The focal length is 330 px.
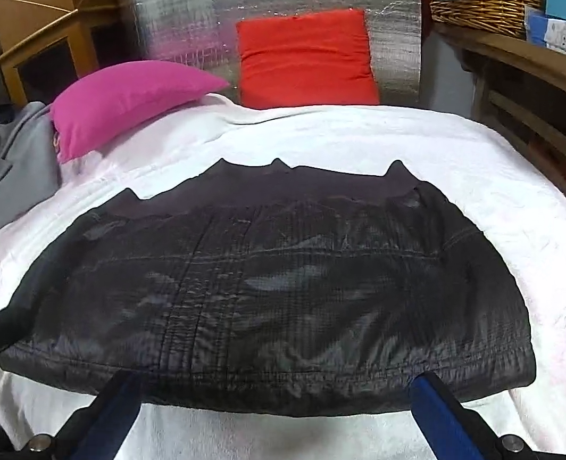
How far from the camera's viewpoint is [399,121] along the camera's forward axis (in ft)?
2.260

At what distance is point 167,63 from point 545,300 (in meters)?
0.875

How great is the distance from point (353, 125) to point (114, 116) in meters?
0.509

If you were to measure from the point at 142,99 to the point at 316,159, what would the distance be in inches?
15.95

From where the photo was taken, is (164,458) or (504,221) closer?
(164,458)

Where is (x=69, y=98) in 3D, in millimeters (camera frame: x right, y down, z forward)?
(-493, -333, 611)

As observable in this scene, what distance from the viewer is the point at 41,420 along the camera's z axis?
0.673 ft

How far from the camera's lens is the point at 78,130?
0.576m

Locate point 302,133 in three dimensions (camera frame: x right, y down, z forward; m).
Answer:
(0.040, -0.198, 0.649)

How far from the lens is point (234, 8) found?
91.6 centimetres

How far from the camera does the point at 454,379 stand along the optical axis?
18.7 centimetres

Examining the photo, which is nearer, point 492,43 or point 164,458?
point 164,458

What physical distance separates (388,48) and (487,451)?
1156 millimetres

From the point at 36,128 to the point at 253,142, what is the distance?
61.4 centimetres

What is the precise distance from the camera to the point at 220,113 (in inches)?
29.14

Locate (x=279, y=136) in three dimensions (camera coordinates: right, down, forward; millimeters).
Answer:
(-7, -192, 647)

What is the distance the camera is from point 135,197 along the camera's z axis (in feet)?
1.522

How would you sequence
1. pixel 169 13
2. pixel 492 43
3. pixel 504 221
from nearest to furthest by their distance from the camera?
pixel 504 221, pixel 492 43, pixel 169 13

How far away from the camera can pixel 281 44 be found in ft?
2.945

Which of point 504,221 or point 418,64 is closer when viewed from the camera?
point 504,221

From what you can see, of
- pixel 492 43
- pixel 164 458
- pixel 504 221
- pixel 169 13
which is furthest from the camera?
pixel 169 13

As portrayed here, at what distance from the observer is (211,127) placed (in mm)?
703

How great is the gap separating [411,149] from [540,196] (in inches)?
9.85
